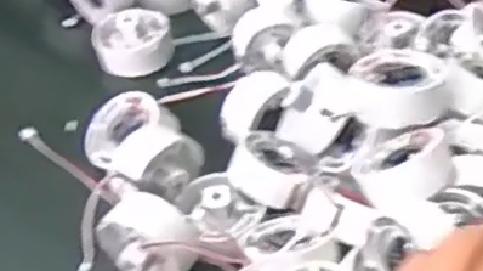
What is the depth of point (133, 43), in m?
0.56
